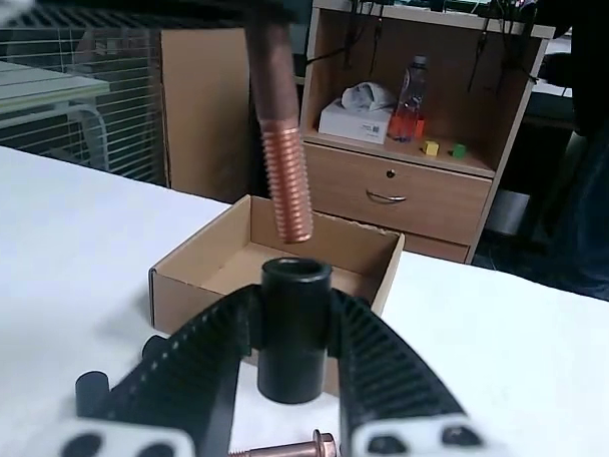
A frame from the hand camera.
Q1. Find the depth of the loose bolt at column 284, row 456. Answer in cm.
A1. 23.7 centimeters

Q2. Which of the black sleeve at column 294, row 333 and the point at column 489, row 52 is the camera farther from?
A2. the point at column 489, row 52

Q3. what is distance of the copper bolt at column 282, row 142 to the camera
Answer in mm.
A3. 101 millimeters

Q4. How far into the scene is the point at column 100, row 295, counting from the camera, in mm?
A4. 354 millimeters

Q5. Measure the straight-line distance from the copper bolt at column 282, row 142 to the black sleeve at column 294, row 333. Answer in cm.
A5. 5.4 centimeters

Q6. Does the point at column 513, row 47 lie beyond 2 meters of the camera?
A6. no

